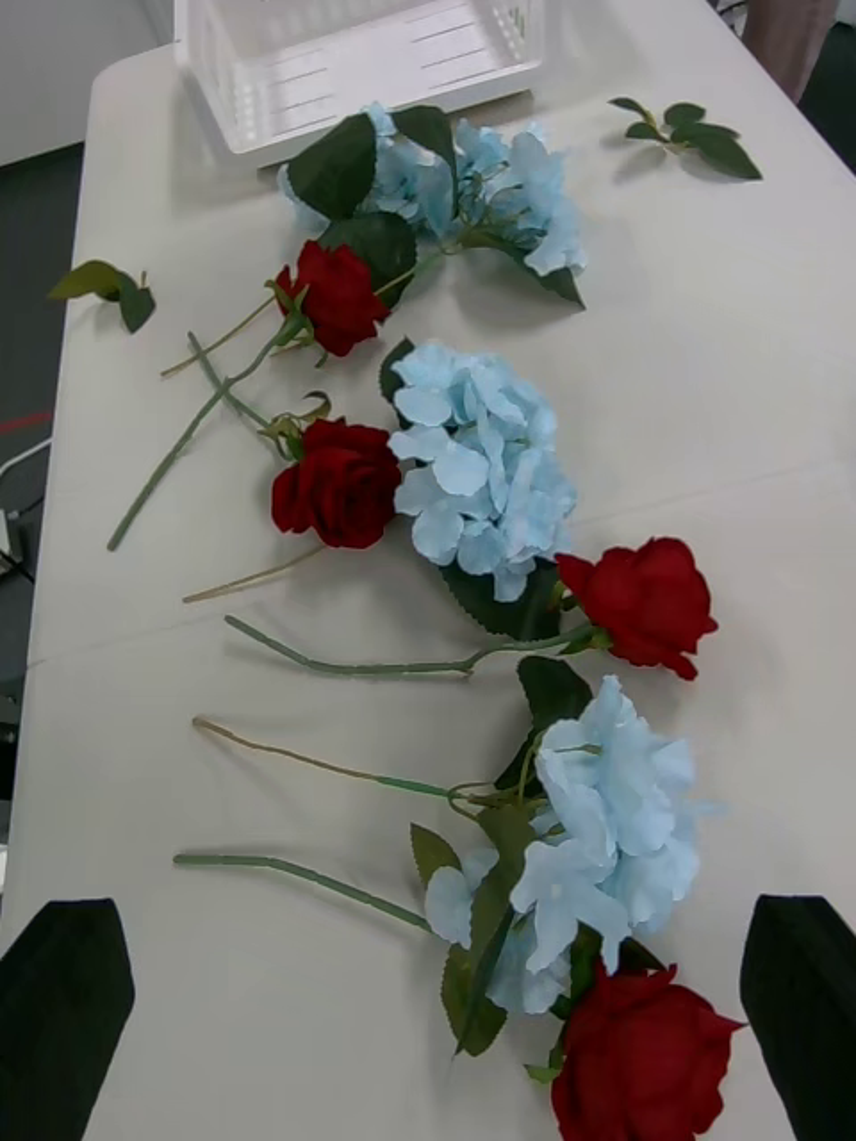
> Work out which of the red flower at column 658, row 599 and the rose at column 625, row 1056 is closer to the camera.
the rose
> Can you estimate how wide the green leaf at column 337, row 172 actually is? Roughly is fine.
8 centimeters
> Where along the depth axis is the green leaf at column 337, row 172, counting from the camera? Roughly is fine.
60 centimeters
